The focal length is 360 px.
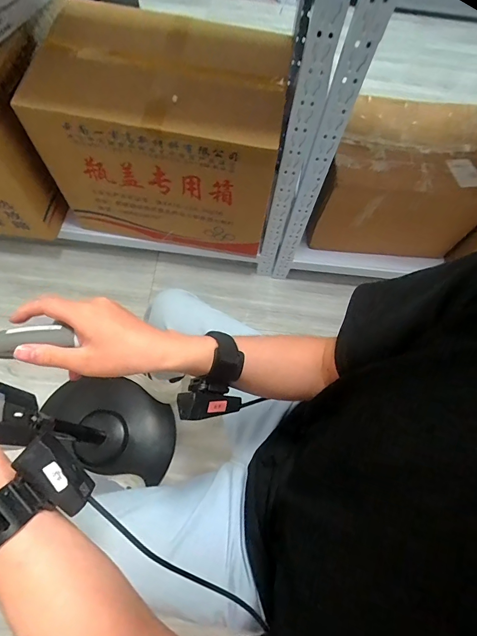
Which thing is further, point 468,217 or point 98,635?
point 468,217

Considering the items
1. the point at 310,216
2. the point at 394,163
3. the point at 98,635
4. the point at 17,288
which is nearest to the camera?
the point at 98,635

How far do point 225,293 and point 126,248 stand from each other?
0.39m

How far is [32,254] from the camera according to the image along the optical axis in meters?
1.39

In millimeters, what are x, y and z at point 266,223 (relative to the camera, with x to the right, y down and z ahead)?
(84, -278, 1064)

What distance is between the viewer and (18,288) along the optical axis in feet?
4.17

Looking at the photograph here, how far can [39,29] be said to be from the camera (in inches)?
40.22

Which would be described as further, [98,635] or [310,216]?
[310,216]

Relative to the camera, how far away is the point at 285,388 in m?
0.42

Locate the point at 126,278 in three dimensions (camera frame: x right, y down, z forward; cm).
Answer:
(-41.3, -14.5, 133.9)

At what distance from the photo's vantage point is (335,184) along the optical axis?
35.70 inches

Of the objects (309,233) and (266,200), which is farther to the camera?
(309,233)

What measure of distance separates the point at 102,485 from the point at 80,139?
33.55 inches

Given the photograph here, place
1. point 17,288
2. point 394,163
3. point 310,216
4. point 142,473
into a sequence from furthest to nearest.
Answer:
point 17,288, point 142,473, point 310,216, point 394,163

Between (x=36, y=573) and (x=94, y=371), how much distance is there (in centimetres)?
15.9

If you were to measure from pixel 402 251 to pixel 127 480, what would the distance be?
1.06m

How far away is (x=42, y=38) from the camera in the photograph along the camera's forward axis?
1.05 m

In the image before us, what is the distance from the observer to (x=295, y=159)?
82.3 cm

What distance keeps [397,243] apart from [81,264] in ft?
3.55

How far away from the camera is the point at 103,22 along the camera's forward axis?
1.03 m

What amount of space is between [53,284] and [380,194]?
1.09 m

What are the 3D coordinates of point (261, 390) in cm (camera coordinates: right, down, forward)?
(2.7, 8.4, 42.4)

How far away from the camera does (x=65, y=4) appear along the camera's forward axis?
3.444 feet
